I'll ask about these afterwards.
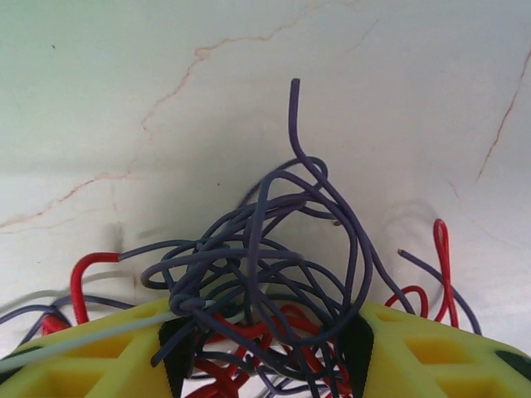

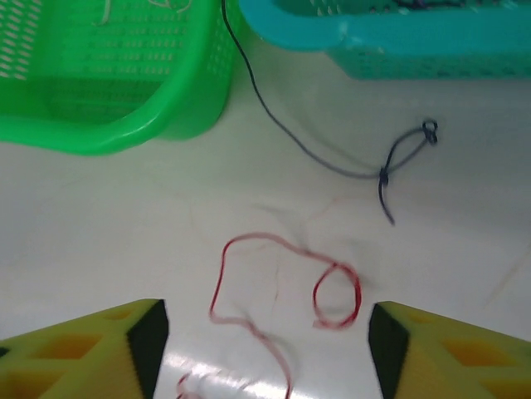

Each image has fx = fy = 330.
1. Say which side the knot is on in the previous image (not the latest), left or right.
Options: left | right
left
